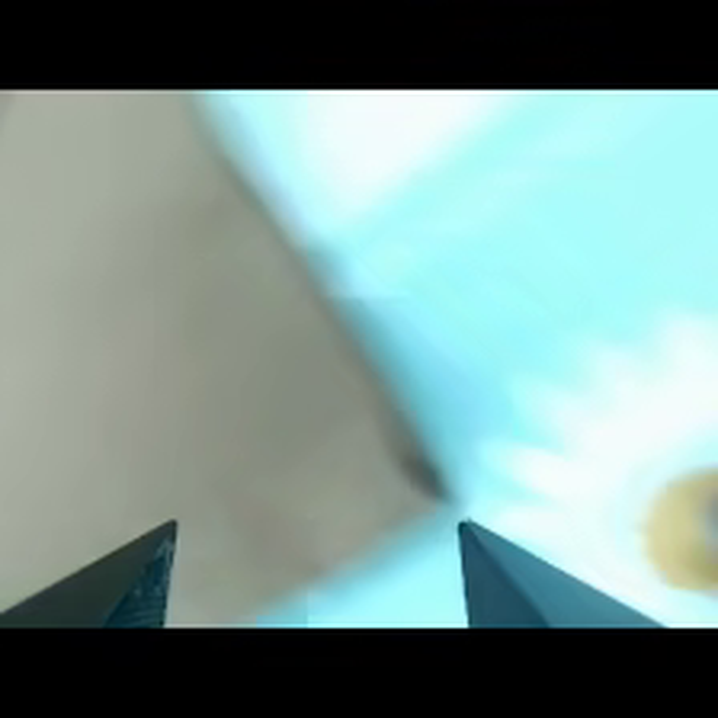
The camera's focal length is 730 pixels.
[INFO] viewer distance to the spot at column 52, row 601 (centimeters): 14.0
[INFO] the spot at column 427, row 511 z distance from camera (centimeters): 25.7
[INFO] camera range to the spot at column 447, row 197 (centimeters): 22.7
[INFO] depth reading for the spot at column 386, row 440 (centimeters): 26.1
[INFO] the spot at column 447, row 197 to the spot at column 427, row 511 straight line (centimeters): 10.6
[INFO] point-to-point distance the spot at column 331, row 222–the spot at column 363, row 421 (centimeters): 7.1
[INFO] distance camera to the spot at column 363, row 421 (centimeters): 26.4
